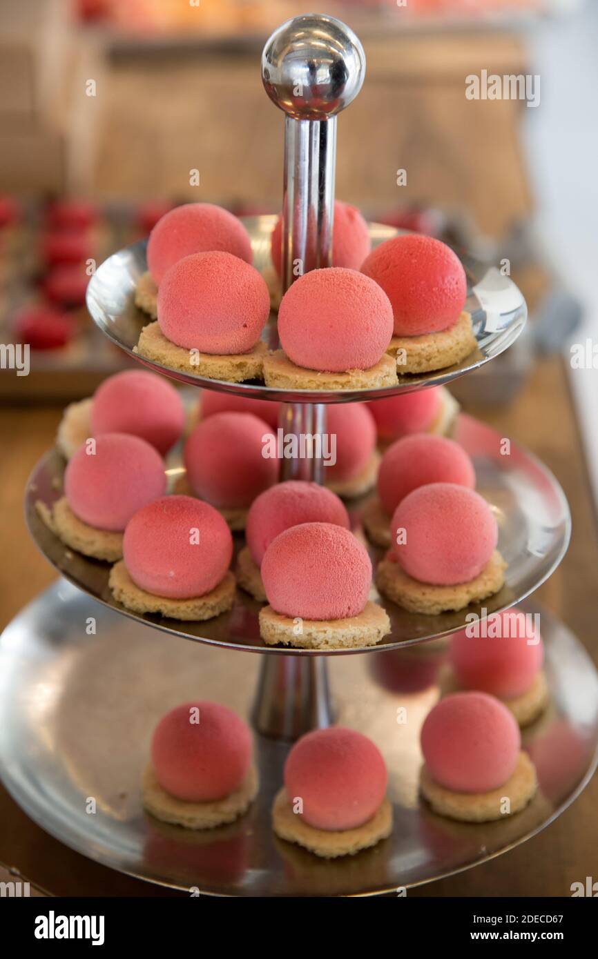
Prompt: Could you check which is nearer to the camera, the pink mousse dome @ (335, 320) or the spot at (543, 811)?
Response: The pink mousse dome @ (335, 320).

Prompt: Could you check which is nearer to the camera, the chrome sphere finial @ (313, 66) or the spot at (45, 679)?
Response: The chrome sphere finial @ (313, 66).

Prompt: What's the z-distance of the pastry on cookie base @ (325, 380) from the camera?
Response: 25.4 inches.

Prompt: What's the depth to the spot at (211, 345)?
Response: 26.2 inches.

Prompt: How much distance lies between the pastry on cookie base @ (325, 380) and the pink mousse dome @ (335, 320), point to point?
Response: 0.9 inches.

